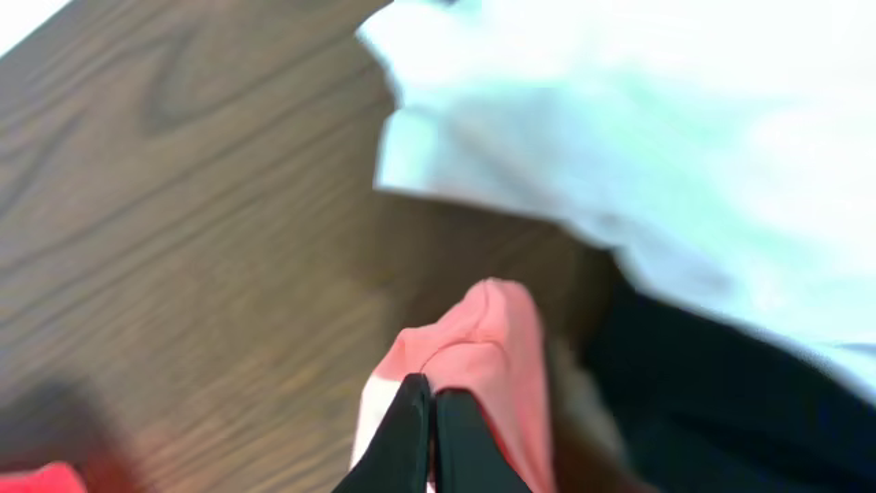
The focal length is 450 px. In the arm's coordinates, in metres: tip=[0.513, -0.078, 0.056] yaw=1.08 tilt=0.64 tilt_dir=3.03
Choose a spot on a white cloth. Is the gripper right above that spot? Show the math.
White cloth: at (654, 122)
Spot straight below the gripper: (481, 372)
Error right in the picture ≈ 0.054 m
Error up in the picture ≈ 0.072 m
Picture right, in the arm's axes = (cos(yaw), sin(yaw)) = (cos(1.08), sin(1.08)) = (0.471, 0.882)
Picture up, in the arm's axes = (-sin(yaw), cos(yaw)) = (-0.882, 0.471)
Move = error right * picture right + error up * picture up = 0.054 * (0.471, 0.882) + 0.072 * (-0.882, 0.471) = (-0.038, 0.082) m
New position = tip + move = (0.513, -0.078) + (-0.038, 0.082) = (0.475, 0.004) m
Length of the move = sqrt((-0.038)^2 + 0.082^2) = 0.090 m
Lined up (within 0.02 m)? 0.090 >= 0.02, so no
